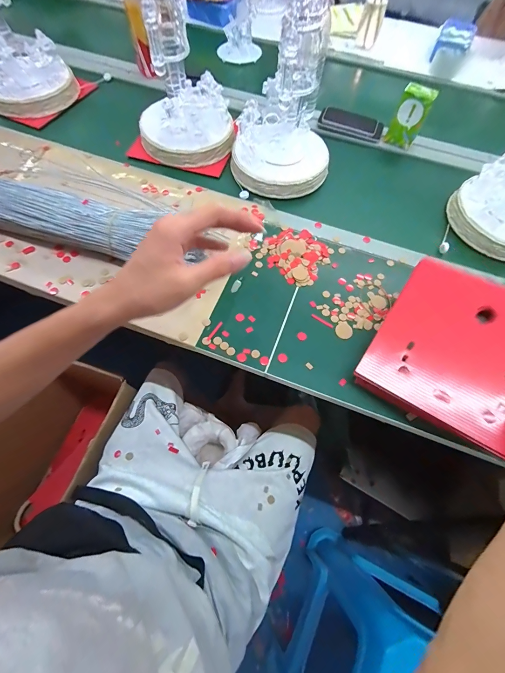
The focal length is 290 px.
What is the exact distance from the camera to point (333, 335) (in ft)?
1.582

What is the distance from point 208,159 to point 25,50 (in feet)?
1.557

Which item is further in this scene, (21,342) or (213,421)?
(213,421)

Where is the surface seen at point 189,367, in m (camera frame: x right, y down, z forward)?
(-0.193, 0.095, 0.895)

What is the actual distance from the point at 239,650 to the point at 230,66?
4.328 feet

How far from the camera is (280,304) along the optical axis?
50.4 cm

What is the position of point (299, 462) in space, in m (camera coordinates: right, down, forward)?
(0.096, 0.255, 0.592)

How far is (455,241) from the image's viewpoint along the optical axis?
0.611 meters

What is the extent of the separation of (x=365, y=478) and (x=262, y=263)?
0.793 m

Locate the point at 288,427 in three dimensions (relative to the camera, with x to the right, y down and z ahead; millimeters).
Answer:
(80, 204, 654)

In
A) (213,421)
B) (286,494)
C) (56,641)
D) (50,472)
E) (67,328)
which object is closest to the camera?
(56,641)

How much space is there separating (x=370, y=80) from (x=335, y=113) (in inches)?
14.82

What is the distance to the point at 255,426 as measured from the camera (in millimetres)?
682

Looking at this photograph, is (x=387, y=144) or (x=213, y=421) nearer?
(x=213, y=421)

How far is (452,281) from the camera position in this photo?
1.428ft

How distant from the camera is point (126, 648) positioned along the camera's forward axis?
216mm

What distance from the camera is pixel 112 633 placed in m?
0.221

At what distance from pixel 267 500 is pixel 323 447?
1.696ft

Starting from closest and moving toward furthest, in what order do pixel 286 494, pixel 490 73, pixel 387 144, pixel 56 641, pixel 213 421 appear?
pixel 56 641 < pixel 286 494 < pixel 213 421 < pixel 387 144 < pixel 490 73

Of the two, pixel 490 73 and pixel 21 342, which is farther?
pixel 490 73

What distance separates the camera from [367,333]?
487mm

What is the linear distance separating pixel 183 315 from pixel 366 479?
0.822 metres

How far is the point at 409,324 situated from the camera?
0.435 m
